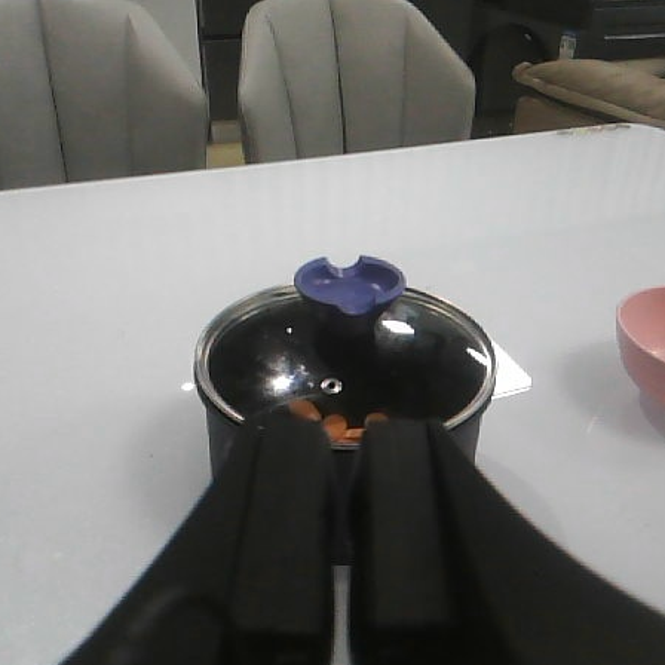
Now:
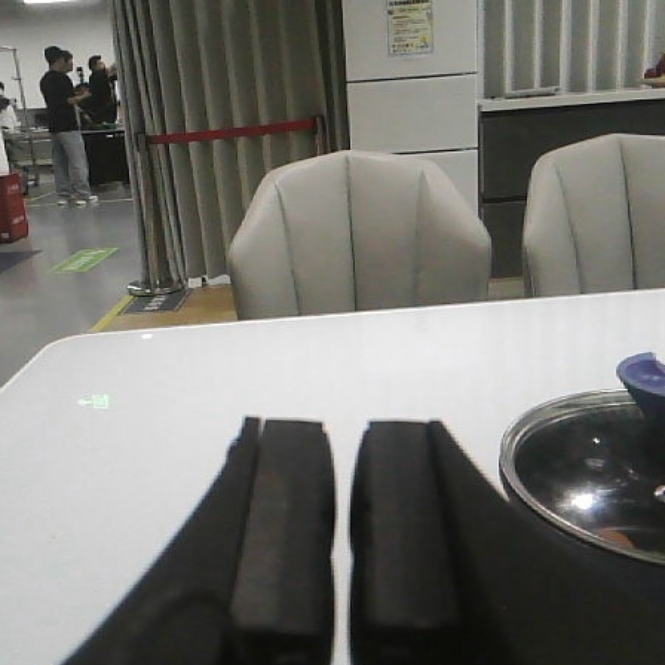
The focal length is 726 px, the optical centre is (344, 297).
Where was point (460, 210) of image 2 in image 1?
[173, 63]
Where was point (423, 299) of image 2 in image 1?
[140, 159]
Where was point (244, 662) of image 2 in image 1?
on the gripper
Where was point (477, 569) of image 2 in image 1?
on the gripper
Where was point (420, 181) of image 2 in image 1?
[127, 28]
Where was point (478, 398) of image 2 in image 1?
[189, 280]
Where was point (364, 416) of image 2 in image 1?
[71, 309]
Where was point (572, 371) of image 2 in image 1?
[278, 245]
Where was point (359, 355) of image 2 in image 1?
[65, 239]
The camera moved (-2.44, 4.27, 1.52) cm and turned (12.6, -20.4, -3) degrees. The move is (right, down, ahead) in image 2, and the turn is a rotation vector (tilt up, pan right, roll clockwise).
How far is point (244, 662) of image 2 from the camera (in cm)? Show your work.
Same point in image 1: it moves with the camera, so can't triangulate
Depth by eye ≈ 7.4 cm
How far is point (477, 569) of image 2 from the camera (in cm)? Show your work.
Same point in image 1: it moves with the camera, so can't triangulate
Depth by eye ≈ 7.8 cm
